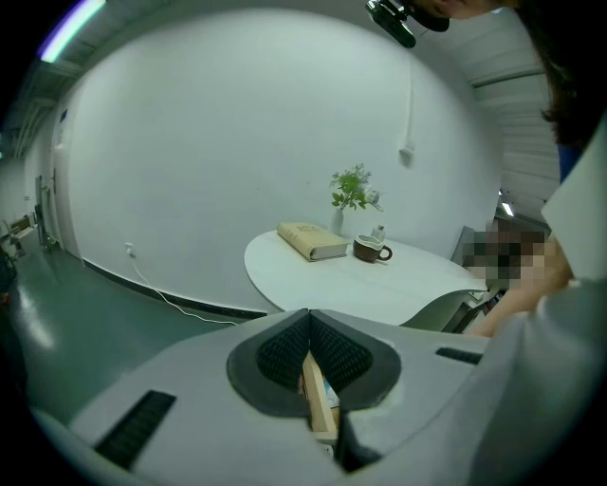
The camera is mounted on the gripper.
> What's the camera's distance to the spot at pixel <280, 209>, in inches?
I'd say 27.8 in.
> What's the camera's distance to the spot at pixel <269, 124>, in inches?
I'd say 21.8 in.
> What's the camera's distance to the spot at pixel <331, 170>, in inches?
I'd say 26.3 in.
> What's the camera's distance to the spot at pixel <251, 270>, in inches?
I'd say 11.6 in.
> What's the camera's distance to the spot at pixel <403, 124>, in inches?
I'd say 23.8 in.
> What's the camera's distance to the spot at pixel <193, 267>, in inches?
I'd say 29.8 in.
